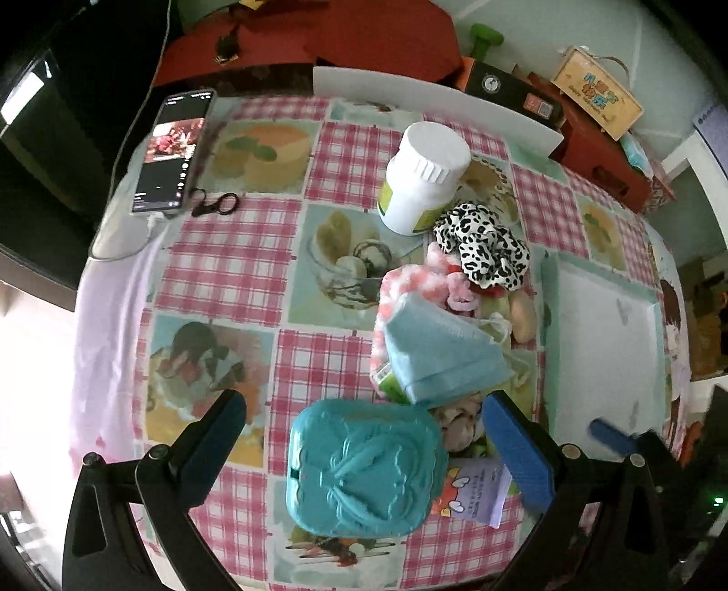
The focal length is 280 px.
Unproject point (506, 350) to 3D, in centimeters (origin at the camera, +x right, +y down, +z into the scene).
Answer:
(11.8, 3.1, 20.7)

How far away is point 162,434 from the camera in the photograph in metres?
0.179

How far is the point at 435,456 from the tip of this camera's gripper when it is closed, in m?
0.057

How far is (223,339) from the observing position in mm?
209

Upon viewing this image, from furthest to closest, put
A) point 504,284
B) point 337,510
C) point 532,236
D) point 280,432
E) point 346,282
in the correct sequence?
point 532,236 > point 346,282 > point 280,432 > point 504,284 > point 337,510

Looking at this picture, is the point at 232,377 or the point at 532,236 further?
the point at 532,236

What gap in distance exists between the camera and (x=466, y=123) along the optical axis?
32.9 cm

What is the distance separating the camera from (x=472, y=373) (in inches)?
6.52

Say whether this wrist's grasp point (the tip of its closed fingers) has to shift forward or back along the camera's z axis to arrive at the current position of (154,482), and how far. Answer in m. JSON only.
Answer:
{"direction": "back", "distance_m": 0.083}

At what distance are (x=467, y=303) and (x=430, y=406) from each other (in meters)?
0.079

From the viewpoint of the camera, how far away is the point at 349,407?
13.5 centimetres

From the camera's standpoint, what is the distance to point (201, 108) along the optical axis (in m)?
0.213

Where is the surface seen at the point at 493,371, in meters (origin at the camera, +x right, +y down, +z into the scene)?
(0.090, 0.041, 0.175)

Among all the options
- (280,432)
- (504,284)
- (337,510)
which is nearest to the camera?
(337,510)

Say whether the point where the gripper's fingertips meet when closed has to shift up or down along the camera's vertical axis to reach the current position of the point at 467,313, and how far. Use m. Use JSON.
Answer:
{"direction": "up", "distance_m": 0.034}

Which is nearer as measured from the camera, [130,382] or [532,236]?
[130,382]

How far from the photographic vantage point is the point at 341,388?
21.5cm

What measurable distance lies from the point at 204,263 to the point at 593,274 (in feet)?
1.413

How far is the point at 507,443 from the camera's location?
0.265ft

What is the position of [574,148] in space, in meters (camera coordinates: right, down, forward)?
(0.392, -0.304, 0.337)

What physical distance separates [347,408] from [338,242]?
6.13 inches

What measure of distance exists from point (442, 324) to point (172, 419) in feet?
0.754

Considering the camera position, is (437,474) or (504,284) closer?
(437,474)

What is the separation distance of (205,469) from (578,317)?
1.162ft

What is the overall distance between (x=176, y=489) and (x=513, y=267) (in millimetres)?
222

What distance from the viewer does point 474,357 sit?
0.168m

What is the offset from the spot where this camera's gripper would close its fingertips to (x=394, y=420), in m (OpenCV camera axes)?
(0.016, 0.019, 0.002)
